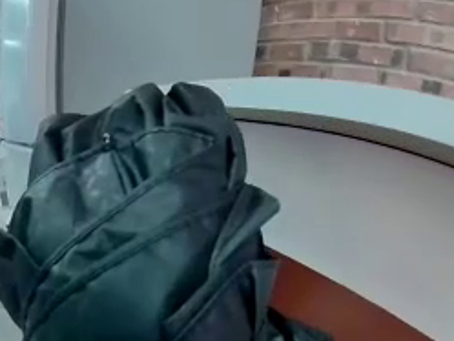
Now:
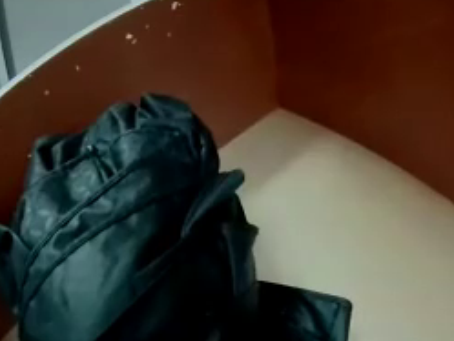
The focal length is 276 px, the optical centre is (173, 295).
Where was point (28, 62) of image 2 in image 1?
hidden
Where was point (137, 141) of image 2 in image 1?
moved
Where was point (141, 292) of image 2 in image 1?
moved
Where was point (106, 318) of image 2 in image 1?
moved
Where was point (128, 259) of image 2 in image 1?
moved
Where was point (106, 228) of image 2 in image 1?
moved
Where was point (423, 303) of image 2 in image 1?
out of view
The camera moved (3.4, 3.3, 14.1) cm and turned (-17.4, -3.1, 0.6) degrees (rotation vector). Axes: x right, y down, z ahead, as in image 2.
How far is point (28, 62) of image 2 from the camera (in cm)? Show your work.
Same point in image 1: hidden, so can't triangulate
Estimated depth ~ 31.0 cm
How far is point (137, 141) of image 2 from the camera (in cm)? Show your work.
Same point in image 1: it moved, so can't triangulate
Estimated depth ~ 8.0 cm
